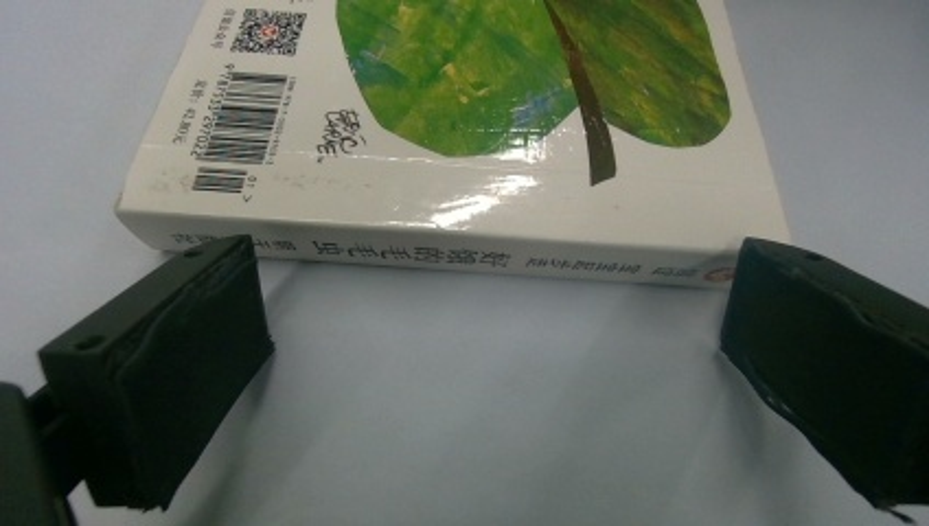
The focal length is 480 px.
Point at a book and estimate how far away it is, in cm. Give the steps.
Location: (491, 136)
Endpoints: (143, 143), (763, 143)
Size in pixels = 763 − 143 = 620 px
True size ≈ 12.9 cm
Distance = focal length × true size / size in pixels = 480 × 12.9 / 620 = 10.0 cm
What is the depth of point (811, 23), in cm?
14.3
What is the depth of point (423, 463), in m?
0.088
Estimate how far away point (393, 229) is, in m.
0.091
